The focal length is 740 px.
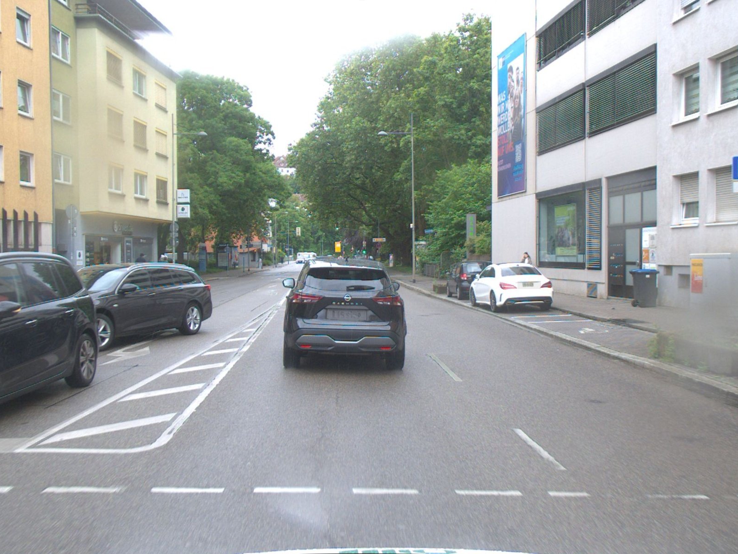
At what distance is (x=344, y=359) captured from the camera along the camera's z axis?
10113 mm

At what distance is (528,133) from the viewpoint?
33.1 meters

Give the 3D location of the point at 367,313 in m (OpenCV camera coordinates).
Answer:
(-0.03, 0.47, 10.12)

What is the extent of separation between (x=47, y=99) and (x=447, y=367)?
29.0 meters

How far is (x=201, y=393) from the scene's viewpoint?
31.0 ft

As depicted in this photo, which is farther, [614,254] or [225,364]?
[614,254]

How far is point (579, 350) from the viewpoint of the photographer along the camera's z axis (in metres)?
14.6

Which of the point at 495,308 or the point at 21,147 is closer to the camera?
the point at 495,308

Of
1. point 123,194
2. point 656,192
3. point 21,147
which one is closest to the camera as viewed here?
point 656,192

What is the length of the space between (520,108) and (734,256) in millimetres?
17779

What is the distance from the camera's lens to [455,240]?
5057 centimetres

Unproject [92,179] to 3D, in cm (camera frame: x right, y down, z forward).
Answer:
(-1409, -471, 3769)

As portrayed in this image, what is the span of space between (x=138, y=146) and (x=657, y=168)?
3063cm

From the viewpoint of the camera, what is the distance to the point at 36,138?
33374 millimetres

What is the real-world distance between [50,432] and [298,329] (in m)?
3.57

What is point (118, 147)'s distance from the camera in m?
40.3

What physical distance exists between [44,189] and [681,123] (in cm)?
2708

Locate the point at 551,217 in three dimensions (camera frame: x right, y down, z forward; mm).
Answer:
(8019, -2507, 32802)

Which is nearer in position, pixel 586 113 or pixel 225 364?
pixel 225 364

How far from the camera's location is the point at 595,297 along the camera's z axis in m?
26.4

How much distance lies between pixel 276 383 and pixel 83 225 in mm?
31090

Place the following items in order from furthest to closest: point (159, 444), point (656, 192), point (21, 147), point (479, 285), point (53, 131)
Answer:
1. point (53, 131)
2. point (21, 147)
3. point (479, 285)
4. point (656, 192)
5. point (159, 444)

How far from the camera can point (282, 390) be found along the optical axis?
32.6ft
